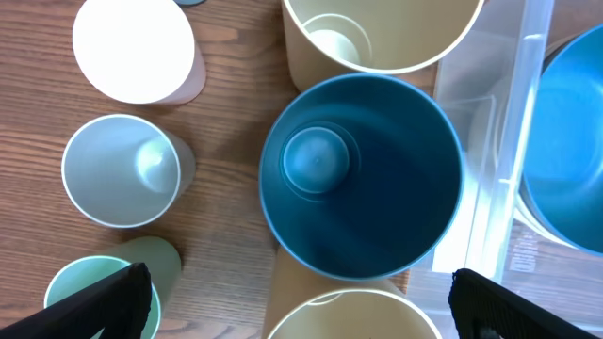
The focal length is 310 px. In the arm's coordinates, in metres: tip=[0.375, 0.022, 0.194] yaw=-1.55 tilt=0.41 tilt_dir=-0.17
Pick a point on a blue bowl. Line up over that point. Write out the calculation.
Blue bowl: pixel (361, 169)
Where the gripper would land: (292, 241)
Gap right in the image ≈ 0.066 m
Gap up in the image ≈ 0.026 m
Image right, in the arm's axes = (cos(yaw), sin(yaw)) = (cos(-1.55), sin(-1.55)) = (0.021, -1.000)
Image up, in the arm's axes = (-sin(yaw), cos(yaw)) = (1.000, 0.021)
Move = gap right × image right + gap up × image up = 0.066 × (0.021, -1.000) + 0.026 × (1.000, 0.021) = (0.027, -0.065) m
New position = tip + move = (0.375, 0.022) + (0.027, -0.065) = (0.402, -0.043) m
Length of the move = √(0.027² + (-0.065)²) = 0.070 m
Lined up to begin with (within 0.02 m)? 0.070 ≥ 0.02, so no
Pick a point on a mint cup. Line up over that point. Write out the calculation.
Mint cup: pixel (147, 250)
Where the gripper would land: (292, 241)
Gap right in the image ≈ -0.112 m
Gap up in the image ≈ -0.040 m
Image right, in the arm's axes = (cos(yaw), sin(yaw)) = (cos(-1.55), sin(-1.55)) = (0.021, -1.000)
Image up, in the arm's axes = (-sin(yaw), cos(yaw)) = (1.000, 0.021)
Move = gap right × image right + gap up × image up = -0.112 × (0.021, -1.000) + (-0.040) × (1.000, 0.021) = (-0.042, 0.111) m
New position = tip + move = (0.375, 0.022) + (-0.042, 0.111) = (0.333, 0.133) m
Length of the move = √((-0.042)² + 0.111²) = 0.119 m
Lined up to begin with (within 0.02 m)? 0.119 ≥ 0.02, so no
